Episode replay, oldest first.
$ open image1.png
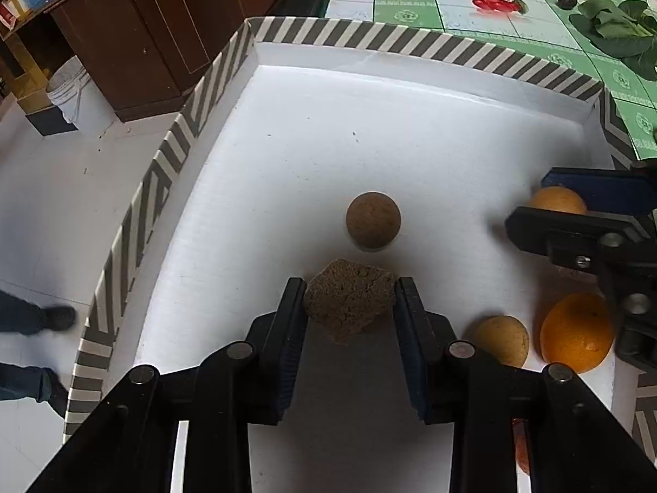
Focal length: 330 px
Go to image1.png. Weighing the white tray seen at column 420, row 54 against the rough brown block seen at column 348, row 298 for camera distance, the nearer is the rough brown block.
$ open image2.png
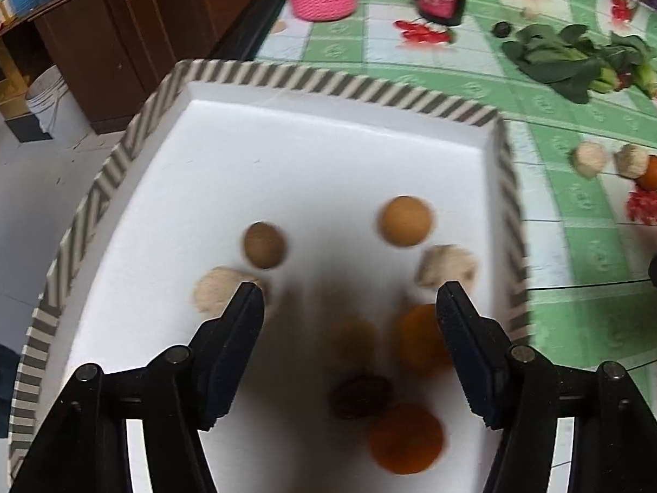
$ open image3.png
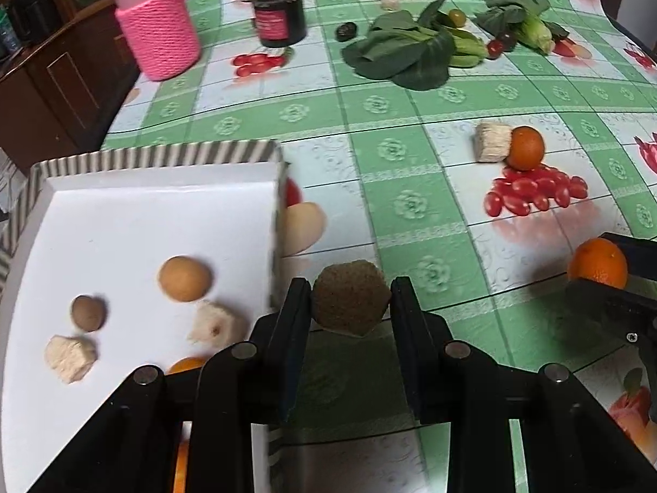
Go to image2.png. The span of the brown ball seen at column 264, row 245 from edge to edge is twenty-two millimetres.
